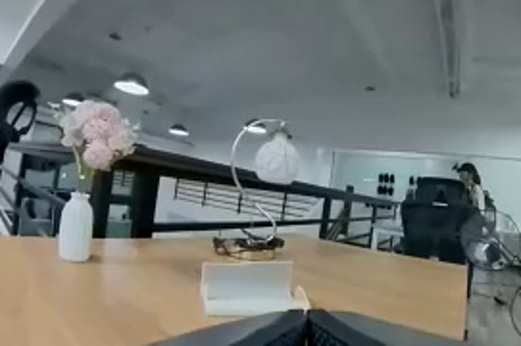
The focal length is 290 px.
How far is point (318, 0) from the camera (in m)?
3.380
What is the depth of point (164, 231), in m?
0.923
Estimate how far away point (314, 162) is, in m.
5.668
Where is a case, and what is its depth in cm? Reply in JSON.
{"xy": [247, 287], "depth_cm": 48.5}
